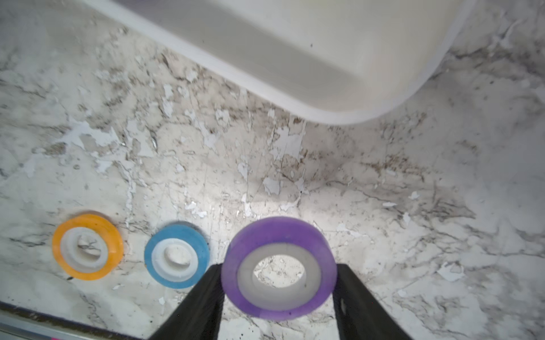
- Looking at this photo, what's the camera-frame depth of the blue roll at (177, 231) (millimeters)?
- 162 mm
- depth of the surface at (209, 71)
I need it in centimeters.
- 14.5 cm
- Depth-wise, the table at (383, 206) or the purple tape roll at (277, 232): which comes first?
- the purple tape roll
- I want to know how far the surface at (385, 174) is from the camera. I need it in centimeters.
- 16.0 cm
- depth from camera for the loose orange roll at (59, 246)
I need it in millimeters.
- 160 mm
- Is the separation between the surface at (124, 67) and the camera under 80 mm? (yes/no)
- no
